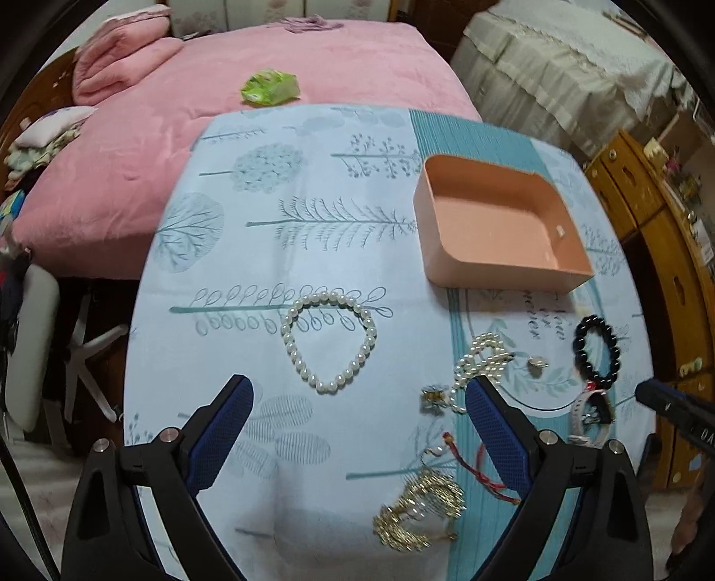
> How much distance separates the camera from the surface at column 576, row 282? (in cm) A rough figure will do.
About 21 cm
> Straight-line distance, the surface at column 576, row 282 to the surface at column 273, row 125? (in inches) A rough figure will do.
About 16 in
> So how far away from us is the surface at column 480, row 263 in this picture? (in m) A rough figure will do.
About 0.19 m
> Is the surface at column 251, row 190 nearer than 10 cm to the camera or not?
No
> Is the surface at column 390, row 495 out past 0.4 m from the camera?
No
